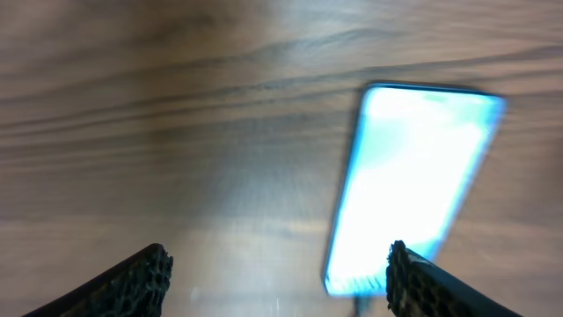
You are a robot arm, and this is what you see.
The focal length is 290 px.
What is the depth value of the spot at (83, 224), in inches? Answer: 6.5 in
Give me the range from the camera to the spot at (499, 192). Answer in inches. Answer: 7.0 in
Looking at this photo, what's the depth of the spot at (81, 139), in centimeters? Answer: 14.0 cm
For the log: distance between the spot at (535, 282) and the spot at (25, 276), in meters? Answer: 0.370 m
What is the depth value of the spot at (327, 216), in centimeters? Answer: 17.6 cm
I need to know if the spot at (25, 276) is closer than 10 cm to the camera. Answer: no
